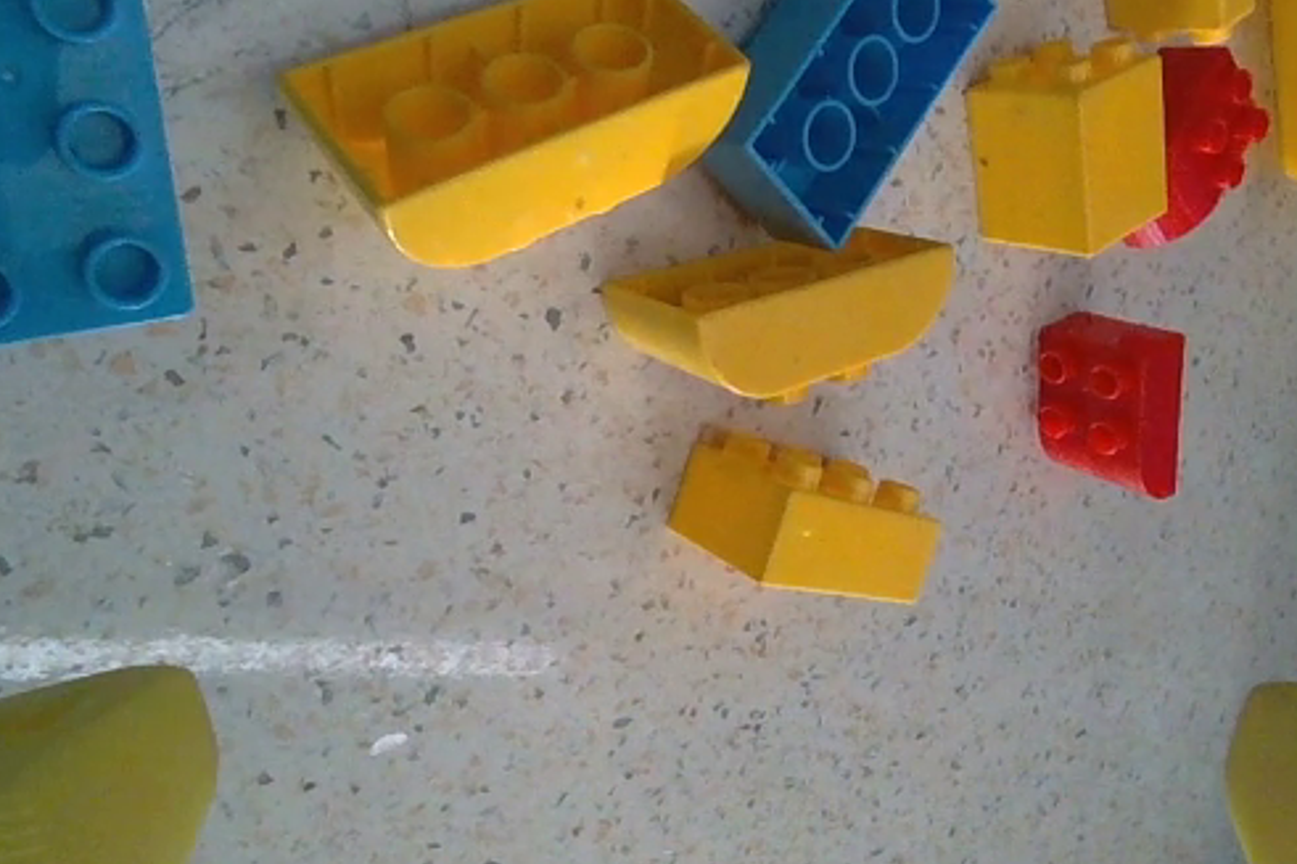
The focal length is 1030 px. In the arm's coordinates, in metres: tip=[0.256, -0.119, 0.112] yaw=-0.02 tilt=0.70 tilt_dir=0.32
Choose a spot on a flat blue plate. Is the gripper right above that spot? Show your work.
Flat blue plate: pixel (11, 62)
Going straight down, the gripper lands at: (339, 436)
Error right in the picture ~ -0.040 m
Error up in the picture ~ 0.060 m
Picture right, in the arm's axes = (cos(yaw), sin(yaw)) = (cos(-0.02), sin(-0.02)) = (1.000, -0.020)
Picture up, in the arm's axes = (-sin(yaw), cos(yaw)) = (0.020, 1.000)
Move = error right * picture right + error up * picture up = -0.040 * (1.000, -0.020) + 0.060 * (0.020, 1.000) = (-0.039, 0.061) m
New position = tip + move = (0.256, -0.119) + (-0.039, 0.061) = (0.217, -0.058) m
Length of the move = sqrt((-0.039)**2 + 0.061**2) = 0.072 m
Lined up (within 0.02 m)? 0.072 >= 0.02, so no
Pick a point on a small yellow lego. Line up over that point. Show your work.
Small yellow lego: pixel (804, 516)
Going straight down, the gripper lands at: (339, 436)
Error right in the picture ~ 0.075 m
Error up in the picture ~ -0.022 m
Picture right, in the arm's axes = (cos(yaw), sin(yaw)) = (cos(-0.02), sin(-0.02)) = (1.000, -0.020)
Picture up, in the arm's axes = (-sin(yaw), cos(yaw)) = (0.020, 1.000)
Move = error right * picture right + error up * picture up = 0.075 * (1.000, -0.020) + (-0.022) * (0.020, 1.000) = (0.075, -0.024) m
New position = tip + move = (0.256, -0.119) + (0.075, -0.024) = (0.331, -0.143) m
Length of the move = sqrt(0.075**2 + (-0.024)**2) = 0.079 m
Lined up already (within 0.02 m)? 0.079 >= 0.02, so no
